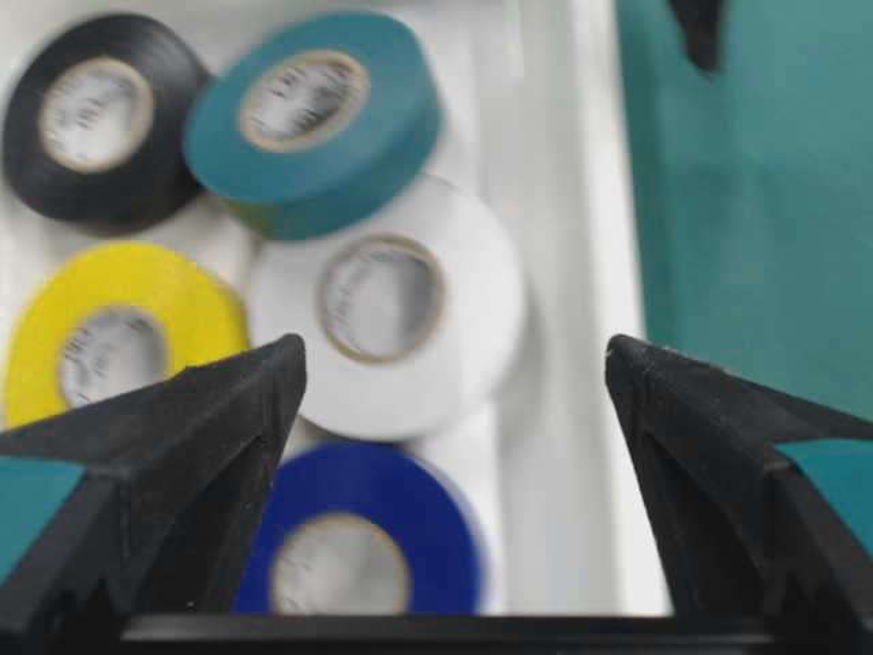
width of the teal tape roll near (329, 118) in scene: 6.7cm
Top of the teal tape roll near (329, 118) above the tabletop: 4.5cm
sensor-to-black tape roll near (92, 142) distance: 27.2cm
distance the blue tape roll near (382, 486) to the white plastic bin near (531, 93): 12.4cm
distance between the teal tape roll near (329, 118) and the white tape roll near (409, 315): 6.0cm
